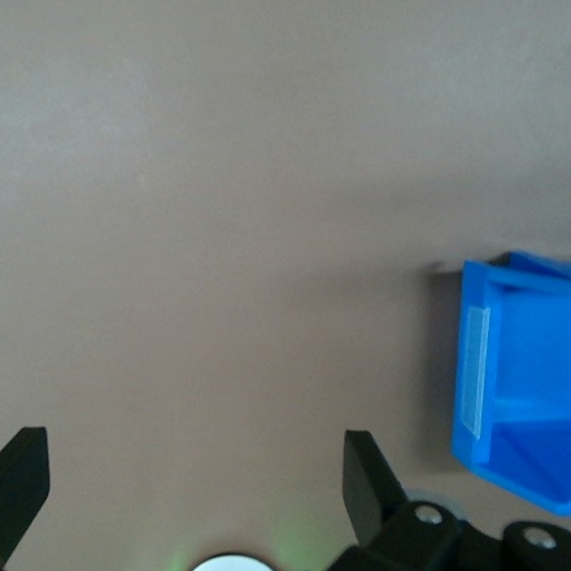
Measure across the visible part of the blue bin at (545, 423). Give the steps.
Real size ≈ 26.6 cm
Edges: (546, 258), (546, 508)
Apparent size = 508 − 258 = 250 px
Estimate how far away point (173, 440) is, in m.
0.65
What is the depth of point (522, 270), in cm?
57.2
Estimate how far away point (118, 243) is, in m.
0.60
